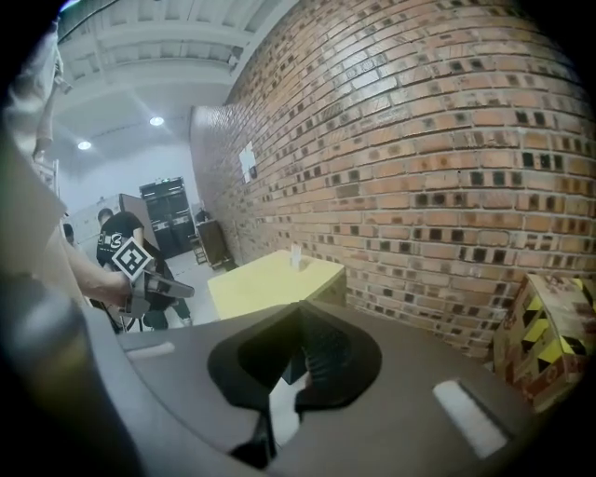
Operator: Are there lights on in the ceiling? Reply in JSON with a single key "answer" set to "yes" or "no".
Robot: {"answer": "yes"}
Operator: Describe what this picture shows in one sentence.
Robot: A fisheye view of a room with a brick wall, a yellow table, a box with yellow and black markings on the right, and a person in a dark T-shirt in the background, with black gripper fingers in the foreground.
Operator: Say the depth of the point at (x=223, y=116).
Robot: I'd estimate 1302 mm.
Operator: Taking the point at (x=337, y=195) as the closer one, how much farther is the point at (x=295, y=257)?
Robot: Around 141 mm deeper.
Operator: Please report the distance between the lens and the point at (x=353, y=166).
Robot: Looks like 525 mm.
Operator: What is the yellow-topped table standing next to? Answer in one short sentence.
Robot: It is standing next to the brick wall.
